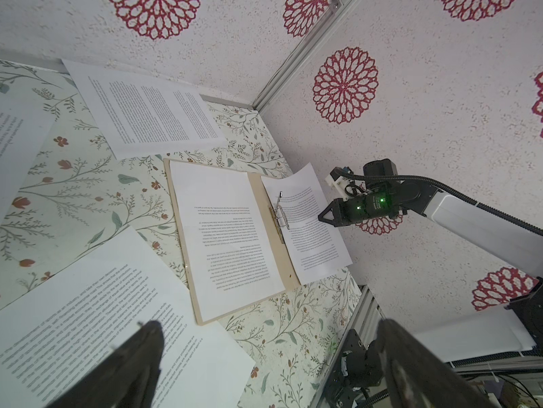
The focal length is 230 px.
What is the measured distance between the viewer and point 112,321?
0.294 metres

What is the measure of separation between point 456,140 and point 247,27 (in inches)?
24.25

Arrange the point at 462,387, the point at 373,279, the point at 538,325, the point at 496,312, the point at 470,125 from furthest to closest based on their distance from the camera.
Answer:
the point at 373,279, the point at 470,125, the point at 496,312, the point at 538,325, the point at 462,387

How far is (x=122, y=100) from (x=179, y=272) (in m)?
0.350

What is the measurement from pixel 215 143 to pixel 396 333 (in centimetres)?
58.6

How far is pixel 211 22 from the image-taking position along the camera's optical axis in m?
0.536

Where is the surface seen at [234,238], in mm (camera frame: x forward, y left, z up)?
(489, 80, -70)

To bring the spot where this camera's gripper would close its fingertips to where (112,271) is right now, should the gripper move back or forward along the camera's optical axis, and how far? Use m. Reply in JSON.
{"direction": "forward", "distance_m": 0.224}

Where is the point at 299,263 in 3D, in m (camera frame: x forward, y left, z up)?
(0.595, -0.073, -0.146)

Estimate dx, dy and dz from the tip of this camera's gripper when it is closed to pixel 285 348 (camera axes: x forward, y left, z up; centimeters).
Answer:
(35.4, -2.6, -21.5)

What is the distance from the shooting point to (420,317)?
0.715m

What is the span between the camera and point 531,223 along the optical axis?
1.763 ft

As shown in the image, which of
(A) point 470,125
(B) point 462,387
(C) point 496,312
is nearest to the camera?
(B) point 462,387

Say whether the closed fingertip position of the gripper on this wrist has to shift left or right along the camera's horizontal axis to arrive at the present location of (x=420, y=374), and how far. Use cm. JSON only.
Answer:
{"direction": "right", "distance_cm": 4.6}

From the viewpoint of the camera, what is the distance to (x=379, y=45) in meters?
0.650

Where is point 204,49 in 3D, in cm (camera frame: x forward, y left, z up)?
(58.5, 17.1, 37.1)

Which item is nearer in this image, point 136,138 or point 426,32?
point 136,138

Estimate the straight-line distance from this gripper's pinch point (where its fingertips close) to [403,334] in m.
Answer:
0.050

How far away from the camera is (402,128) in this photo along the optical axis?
25.77 inches

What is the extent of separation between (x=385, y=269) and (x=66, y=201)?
0.818 metres

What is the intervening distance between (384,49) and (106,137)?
2.384 feet

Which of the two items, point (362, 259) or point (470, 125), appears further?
point (362, 259)

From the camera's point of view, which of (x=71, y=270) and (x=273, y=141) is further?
(x=273, y=141)

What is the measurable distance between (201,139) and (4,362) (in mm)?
460

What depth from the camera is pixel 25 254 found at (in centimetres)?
27.1

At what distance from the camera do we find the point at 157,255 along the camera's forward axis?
370mm

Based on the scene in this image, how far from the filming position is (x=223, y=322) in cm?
39.1
